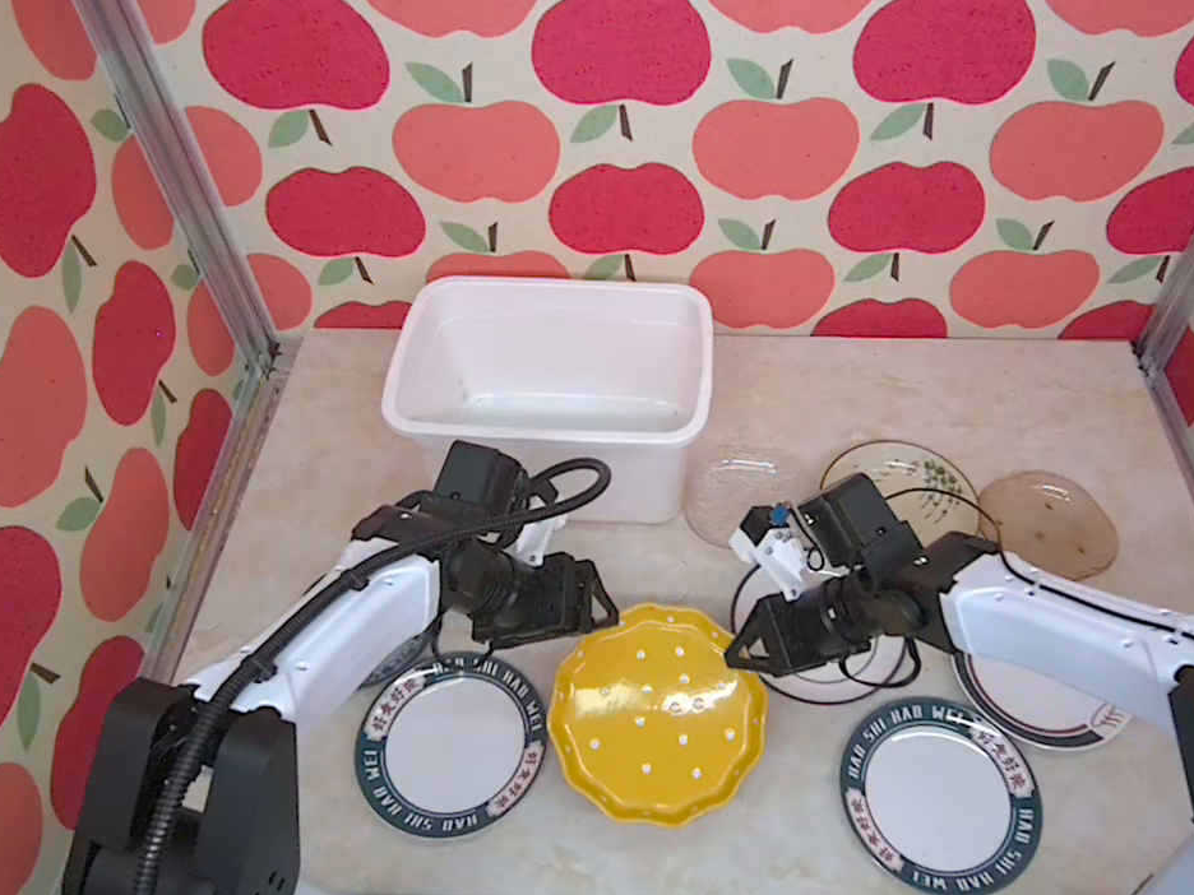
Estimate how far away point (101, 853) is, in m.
0.45
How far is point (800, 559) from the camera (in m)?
0.82
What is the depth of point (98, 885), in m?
0.45
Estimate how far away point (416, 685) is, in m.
0.92
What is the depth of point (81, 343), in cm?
89.7
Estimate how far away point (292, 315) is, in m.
1.23
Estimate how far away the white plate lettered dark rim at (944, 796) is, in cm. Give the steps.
Edge pixels: (877, 862), (1010, 729)
True size ≈ 18.0 cm
Size in pixels = √((1010 - 877)² + (862 - 729)²) = 188 px
Focal length ≈ 930 px
Depth = focal length · true size / size in pixels = 930 · 18.0 / 188 = 89.0 cm
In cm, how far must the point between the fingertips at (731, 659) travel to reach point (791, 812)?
14.8
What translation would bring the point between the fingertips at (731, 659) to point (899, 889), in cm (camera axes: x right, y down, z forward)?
14.1, 18.4, -6.0
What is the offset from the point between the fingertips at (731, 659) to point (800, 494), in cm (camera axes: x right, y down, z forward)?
9.5, -14.1, 20.4
